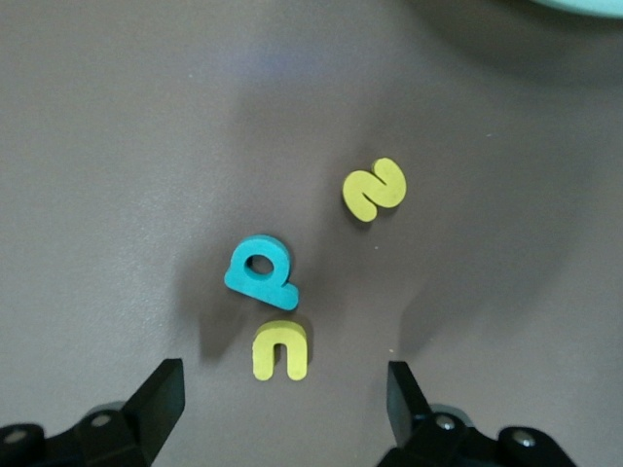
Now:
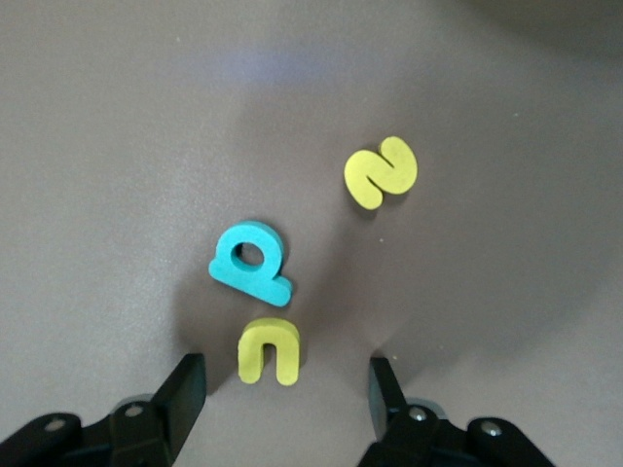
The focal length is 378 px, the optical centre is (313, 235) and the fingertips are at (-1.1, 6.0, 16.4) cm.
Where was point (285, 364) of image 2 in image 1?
[295, 361]
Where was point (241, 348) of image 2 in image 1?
[255, 349]
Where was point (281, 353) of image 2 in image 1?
[291, 352]
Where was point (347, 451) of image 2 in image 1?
[353, 436]
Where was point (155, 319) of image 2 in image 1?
[169, 322]
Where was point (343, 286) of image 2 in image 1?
[344, 289]
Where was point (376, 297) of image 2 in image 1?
[374, 298]
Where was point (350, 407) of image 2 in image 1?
[355, 397]
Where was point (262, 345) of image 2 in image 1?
[273, 346]
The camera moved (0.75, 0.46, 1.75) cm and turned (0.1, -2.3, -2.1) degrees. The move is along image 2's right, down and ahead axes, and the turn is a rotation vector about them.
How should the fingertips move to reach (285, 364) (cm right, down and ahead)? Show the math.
Same point in image 1: (295, 361)
Lens distortion: small
With the camera's turn undone = (295, 361) rotated by (-0.1, 2.3, 2.1) degrees = (306, 361)
Parallax in x = 306 - 285 = 21 px
Pixels from centre = 306 - 313 = -7 px
Depth = (focal length * move right - pixels from centre * move ahead) / parallax = (378 * 0.75 - (-7) * 1.75) / 21 = (283.5 - (-12.25)) / 21 = 295.75 / 21 = 14.1 cm
Right of the camera = (x - centre x) * depth / focal length = (285 - 313) * 14.1 / 378 = -1.0 cm
Down from the camera = (y - centre y) * depth / focal length = (364 - 235) * 14.1 / 378 = 4.8 cm
From the fingertips = (right, down, depth) - fingertips = (-1.0, 4.8, 14.1) - (-1.1, 6.0, 16.4) = (0.1, -1.2, -2.3) cm
Would the fingertips close on that exact spot? maybe
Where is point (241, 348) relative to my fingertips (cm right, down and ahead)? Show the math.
Same point in image 1: (255, 349)
Lens distortion: small
With the camera's turn undone = (255, 349) rotated by (-0.1, 2.3, 2.1) degrees = (266, 347)
Parallax in x = 266 - 241 = 25 px
Pixels from centre = 266 - 313 = -47 px
Depth = (focal length * move right - pixels from centre * move ahead) / parallax = (378 * 0.75 - (-47) * 1.75) / 25 = (283.5 - (-82.25)) / 25 = 365.75 / 25 = 14.6 cm
Right of the camera = (x - centre x) * depth / focal length = (241 - 313) * 14.6 / 378 = -2.8 cm
Down from the camera = (y - centre y) * depth / focal length = (348 - 235) * 14.6 / 378 = 4.4 cm
From the fingertips = (right, down, depth) - fingertips = (-2.8, 4.4, 14.6) - (-1.1, 6.0, 16.4) = (-1.7, -1.6, -1.8) cm
Would the fingertips close on that exact spot? maybe
